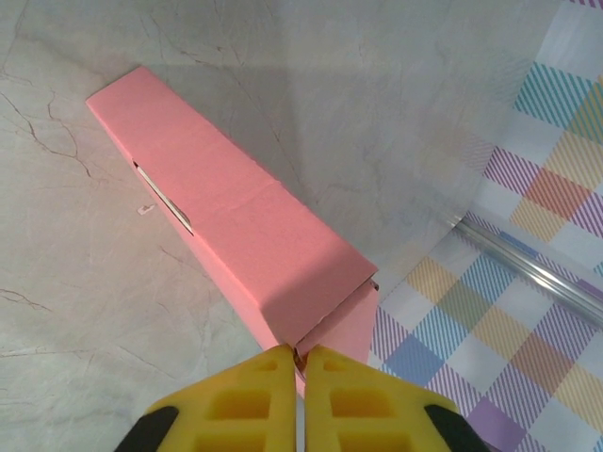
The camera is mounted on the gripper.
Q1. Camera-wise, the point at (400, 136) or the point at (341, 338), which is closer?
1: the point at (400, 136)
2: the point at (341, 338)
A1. 2: the point at (341, 338)

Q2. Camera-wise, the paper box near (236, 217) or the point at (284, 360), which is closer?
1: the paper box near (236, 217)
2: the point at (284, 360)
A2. 2: the point at (284, 360)

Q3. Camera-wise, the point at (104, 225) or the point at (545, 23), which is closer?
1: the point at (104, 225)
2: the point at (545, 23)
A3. 1: the point at (104, 225)

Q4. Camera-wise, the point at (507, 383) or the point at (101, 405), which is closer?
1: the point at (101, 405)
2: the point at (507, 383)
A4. 1: the point at (101, 405)

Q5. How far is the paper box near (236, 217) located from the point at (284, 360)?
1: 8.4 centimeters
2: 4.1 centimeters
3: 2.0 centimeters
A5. 2: 4.1 centimeters

